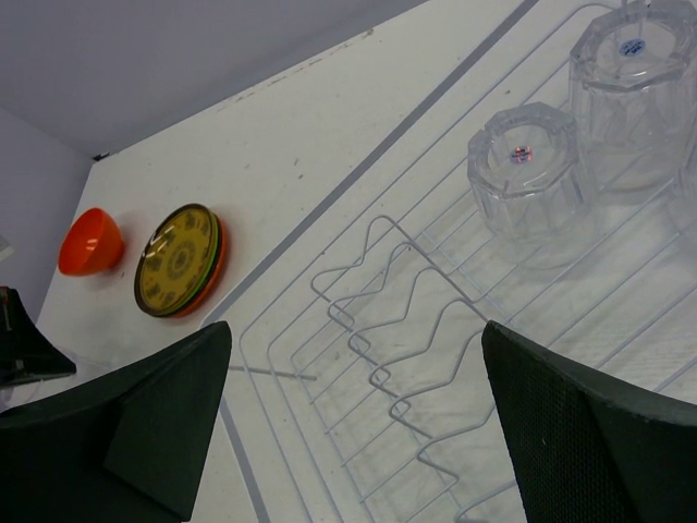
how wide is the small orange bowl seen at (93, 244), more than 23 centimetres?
No.
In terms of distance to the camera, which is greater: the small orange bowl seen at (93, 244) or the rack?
The small orange bowl.
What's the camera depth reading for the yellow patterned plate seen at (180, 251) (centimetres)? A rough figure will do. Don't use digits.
Fifty-five centimetres.
